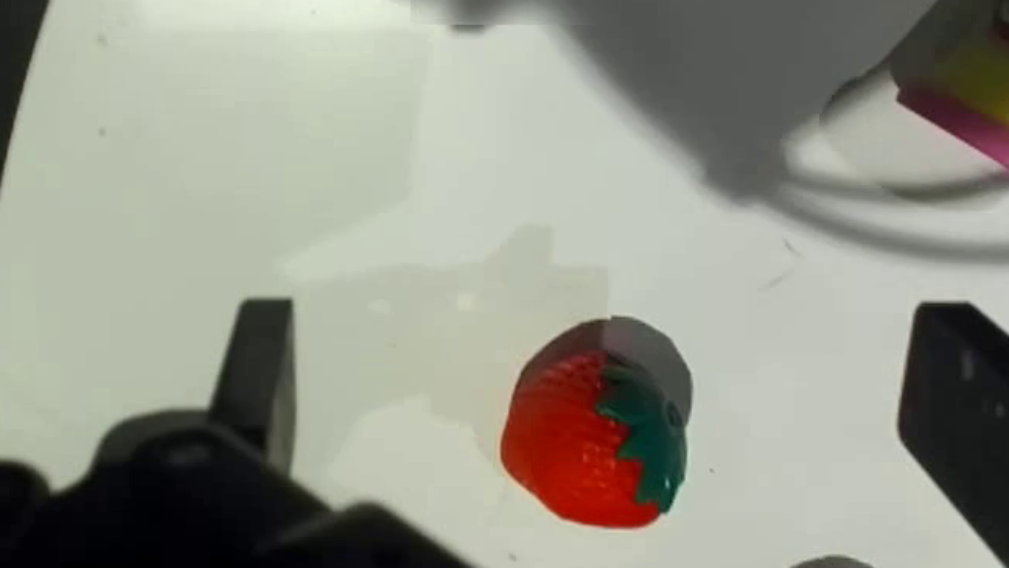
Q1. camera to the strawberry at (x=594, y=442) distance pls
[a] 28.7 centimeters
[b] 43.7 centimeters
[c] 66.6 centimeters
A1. a

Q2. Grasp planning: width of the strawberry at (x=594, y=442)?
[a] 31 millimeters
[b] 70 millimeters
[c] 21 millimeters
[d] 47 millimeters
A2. d

